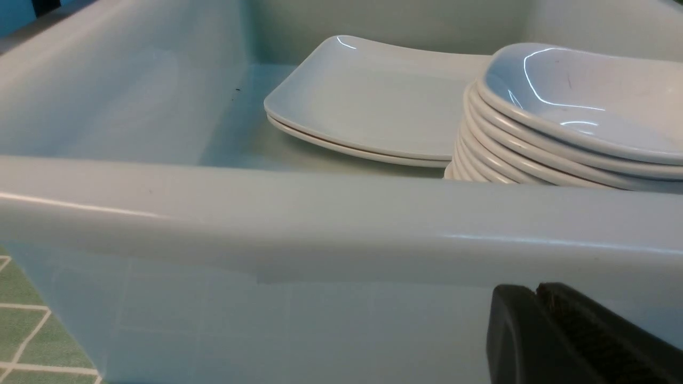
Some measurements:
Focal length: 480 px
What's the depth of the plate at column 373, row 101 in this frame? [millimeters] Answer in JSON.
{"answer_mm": 484}
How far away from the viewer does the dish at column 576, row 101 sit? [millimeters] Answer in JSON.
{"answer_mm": 261}
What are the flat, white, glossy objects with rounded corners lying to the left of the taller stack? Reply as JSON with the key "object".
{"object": "plates"}
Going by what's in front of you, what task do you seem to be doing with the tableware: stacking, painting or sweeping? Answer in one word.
Stacking
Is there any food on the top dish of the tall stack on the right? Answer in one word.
No
